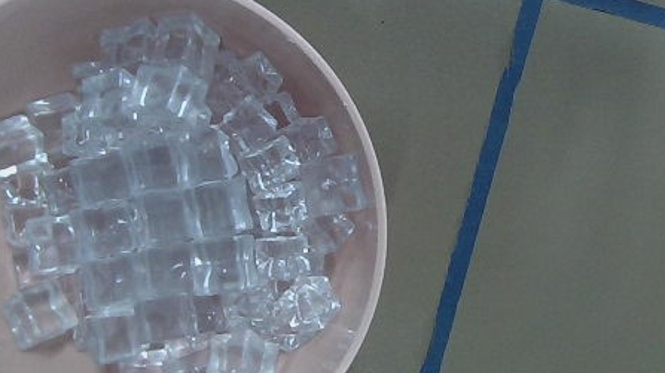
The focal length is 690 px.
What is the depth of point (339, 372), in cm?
26.7
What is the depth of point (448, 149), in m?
0.356
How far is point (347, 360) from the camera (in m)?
0.266
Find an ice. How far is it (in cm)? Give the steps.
Position in the image: (37, 312)
Edge pixels: (9, 327), (65, 300)
Apparent size = √((65 - 9)² + (327 - 300)²) = 62 px
Real size ≈ 2.7 cm
Depth = focal length × real size / apparent size = 690 × 2.7 / 62 = 30.0 cm
